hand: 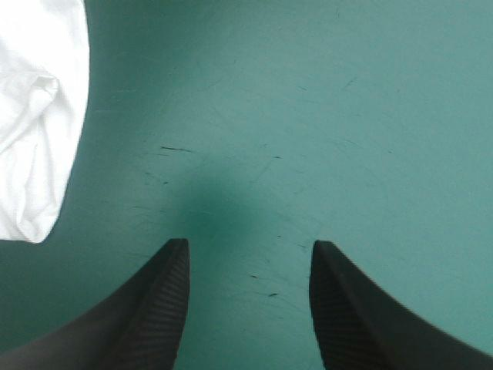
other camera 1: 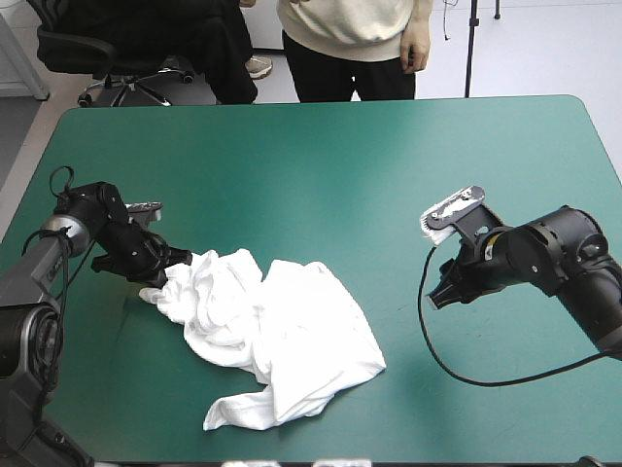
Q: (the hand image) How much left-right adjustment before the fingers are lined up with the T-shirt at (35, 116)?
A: left: 5 inches
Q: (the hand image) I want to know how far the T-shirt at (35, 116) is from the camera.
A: 10 inches
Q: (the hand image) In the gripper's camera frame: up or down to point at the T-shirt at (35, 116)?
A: up
